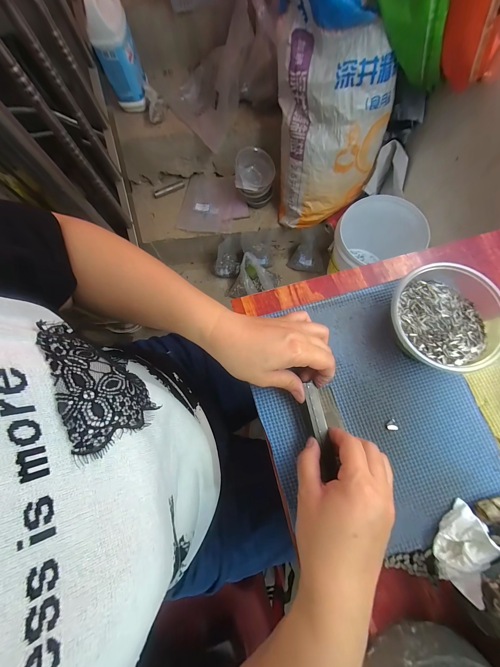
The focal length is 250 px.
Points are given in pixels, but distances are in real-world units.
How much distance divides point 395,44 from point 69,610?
97.1cm

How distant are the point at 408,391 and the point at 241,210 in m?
0.940

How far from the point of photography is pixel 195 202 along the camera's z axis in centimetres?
96.5

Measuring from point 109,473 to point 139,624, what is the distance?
0.289 feet

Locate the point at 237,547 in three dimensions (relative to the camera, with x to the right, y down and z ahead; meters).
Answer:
(-0.016, 0.300, 0.334)

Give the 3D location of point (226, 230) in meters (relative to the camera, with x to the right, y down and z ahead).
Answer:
(-0.088, -0.387, 0.970)

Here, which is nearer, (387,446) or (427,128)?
(387,446)

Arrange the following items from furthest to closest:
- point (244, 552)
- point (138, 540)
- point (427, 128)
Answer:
point (427, 128) > point (244, 552) > point (138, 540)

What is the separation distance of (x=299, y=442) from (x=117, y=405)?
0.183m

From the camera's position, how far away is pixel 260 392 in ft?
0.909

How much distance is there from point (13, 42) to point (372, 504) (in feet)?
3.320

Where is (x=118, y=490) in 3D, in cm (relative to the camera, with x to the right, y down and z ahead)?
(-8.7, 10.6, 16.4)

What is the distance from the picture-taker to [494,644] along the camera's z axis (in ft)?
0.668

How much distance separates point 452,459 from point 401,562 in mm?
114

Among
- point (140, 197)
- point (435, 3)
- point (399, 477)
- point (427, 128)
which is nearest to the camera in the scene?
point (399, 477)

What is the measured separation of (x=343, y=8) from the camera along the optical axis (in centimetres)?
53.3

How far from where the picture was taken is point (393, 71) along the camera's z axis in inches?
23.77

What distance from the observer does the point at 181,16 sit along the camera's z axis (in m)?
0.797

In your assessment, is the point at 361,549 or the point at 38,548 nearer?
the point at 38,548

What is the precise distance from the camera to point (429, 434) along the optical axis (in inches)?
10.19

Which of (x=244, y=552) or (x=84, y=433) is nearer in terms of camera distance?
(x=84, y=433)

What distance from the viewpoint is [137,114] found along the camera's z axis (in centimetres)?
93.4

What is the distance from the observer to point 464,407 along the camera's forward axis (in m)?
0.264
